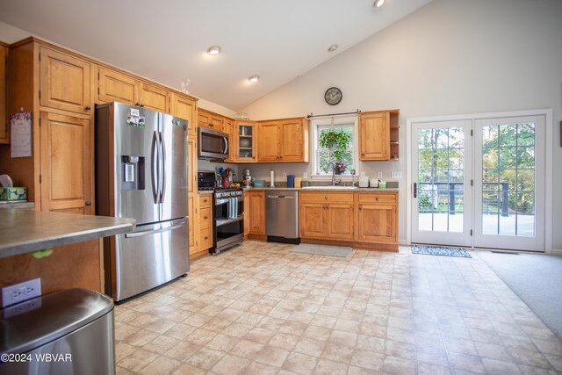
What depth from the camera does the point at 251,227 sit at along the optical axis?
525cm

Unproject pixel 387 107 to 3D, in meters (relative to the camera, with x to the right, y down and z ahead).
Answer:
(1.77, -1.32, 4.90)

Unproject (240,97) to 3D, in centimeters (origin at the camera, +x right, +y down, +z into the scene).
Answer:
(-75, -167, 546)

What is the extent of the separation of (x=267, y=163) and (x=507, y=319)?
14.0 feet

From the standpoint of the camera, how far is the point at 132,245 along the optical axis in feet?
8.95

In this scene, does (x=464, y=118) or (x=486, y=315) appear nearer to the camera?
(x=486, y=315)

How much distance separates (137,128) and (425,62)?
14.2ft

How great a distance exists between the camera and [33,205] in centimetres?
227

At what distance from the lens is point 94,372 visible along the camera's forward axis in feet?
3.35

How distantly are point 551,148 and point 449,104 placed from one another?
4.81 ft

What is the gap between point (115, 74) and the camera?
2850mm

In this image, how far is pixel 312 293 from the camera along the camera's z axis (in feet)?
9.41

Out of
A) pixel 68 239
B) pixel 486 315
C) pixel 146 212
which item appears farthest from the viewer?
pixel 146 212

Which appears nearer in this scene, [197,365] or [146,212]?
[197,365]

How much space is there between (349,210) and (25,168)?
12.6ft

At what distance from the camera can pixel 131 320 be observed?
2.35 meters

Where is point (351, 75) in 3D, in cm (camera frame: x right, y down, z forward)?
(122, -193, 512)

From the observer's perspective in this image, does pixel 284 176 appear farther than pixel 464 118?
Yes

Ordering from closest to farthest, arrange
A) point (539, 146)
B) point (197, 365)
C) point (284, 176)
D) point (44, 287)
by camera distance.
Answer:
point (44, 287), point (197, 365), point (539, 146), point (284, 176)

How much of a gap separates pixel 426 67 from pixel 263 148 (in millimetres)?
2970

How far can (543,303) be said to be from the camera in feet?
8.61

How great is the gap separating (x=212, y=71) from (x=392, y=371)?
4174 millimetres

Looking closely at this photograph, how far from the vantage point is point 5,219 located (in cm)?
119
